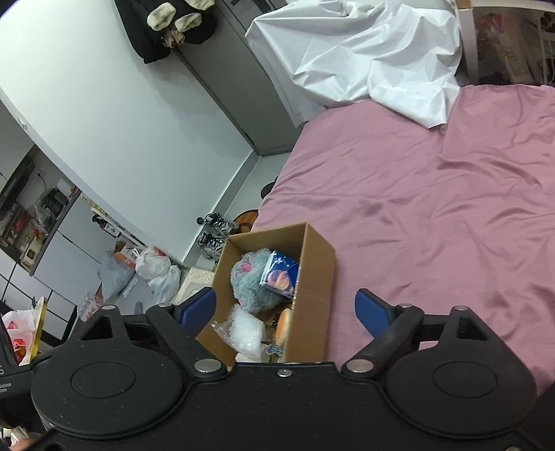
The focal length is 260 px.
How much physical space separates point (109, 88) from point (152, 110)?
282mm

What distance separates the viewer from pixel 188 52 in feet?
3.847

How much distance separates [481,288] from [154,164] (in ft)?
4.578

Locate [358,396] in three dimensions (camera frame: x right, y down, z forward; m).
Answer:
(0.016, 0.036, 0.046)

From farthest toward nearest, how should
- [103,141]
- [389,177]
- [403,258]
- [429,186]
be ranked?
[103,141] → [389,177] → [429,186] → [403,258]

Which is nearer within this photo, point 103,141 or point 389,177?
point 389,177

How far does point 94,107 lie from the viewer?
35.40 inches

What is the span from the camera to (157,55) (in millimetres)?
1013

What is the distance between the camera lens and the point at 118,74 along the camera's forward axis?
95.3 centimetres

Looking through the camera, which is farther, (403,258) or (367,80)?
(367,80)

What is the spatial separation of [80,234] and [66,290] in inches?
20.91

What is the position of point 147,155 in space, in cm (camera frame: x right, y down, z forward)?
(-70.5, -37.7, 117.4)

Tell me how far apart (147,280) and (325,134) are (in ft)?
3.940

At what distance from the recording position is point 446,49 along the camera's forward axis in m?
0.453

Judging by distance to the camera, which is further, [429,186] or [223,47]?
[223,47]

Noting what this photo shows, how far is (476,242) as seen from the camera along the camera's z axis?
0.259 m

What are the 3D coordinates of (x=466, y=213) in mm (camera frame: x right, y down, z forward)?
(247, -20, 289)

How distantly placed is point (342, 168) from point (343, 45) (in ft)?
1.579

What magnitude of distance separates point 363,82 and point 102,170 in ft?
3.790

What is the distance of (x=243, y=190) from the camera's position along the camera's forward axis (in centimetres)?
160.2

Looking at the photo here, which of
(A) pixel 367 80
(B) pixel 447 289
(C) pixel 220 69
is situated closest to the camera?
(B) pixel 447 289

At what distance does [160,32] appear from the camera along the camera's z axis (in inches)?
34.45

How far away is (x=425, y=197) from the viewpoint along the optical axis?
34.6 cm
